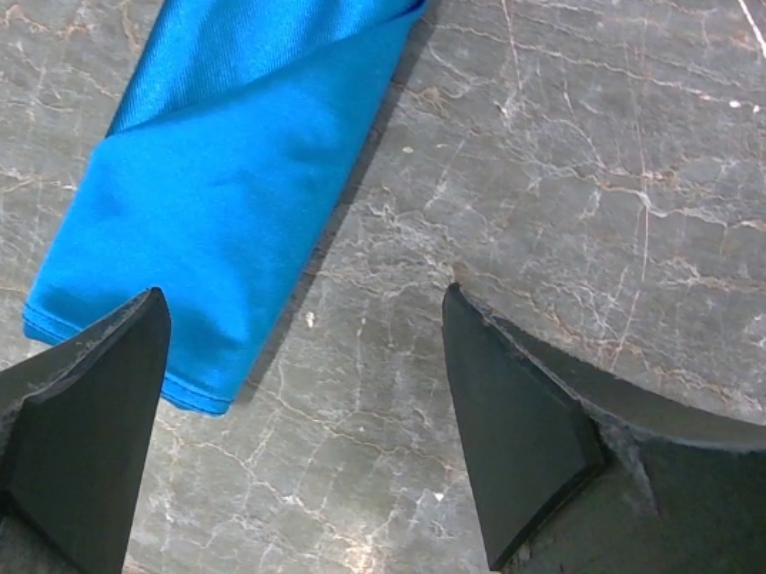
Exercise: find the lateral displacement from the fingertips to the cloth at (218, 167).
(a) 0.031 m to the left (b) 0.031 m to the right
(a)
Ignoring left-right and up-down, how far ahead of the fingers along the approach axis is the cloth at (218, 167)?
(a) 0.020 m (b) 0.077 m (c) 0.039 m (d) 0.010 m
(b)
